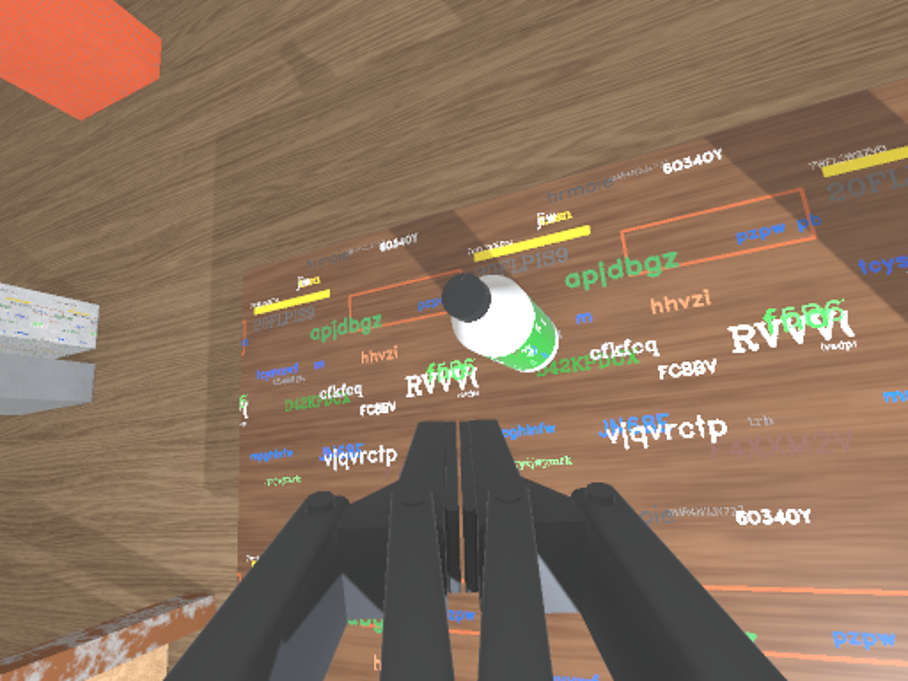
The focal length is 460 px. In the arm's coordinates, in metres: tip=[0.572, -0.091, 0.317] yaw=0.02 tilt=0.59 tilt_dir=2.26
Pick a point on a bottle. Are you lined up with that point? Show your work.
Bottle: at (500, 321)
Spot straight below the gripper: (598, 436)
Error right in the picture ≈ -0.043 m
Error up in the picture ≈ 0.079 m
Picture right, in the arm's axes = (cos(yaw), sin(yaw)) = (cos(0.02), sin(0.02)) = (1.000, 0.020)
Picture up, in the arm's axes = (-sin(yaw), cos(yaw)) = (-0.020, 1.000)
Move = error right × picture right + error up × picture up = -0.043 × (1.000, 0.020) + 0.079 × (-0.020, 1.000) = (-0.045, 0.078) m
Target = tip + move = (0.572, -0.091) + (-0.045, 0.078) = (0.527, -0.013) m
Distance to move = √((-0.045)² + 0.078²) = 0.090 m
Lined up (within 0.02 m)? 0.090 ≥ 0.02, so no
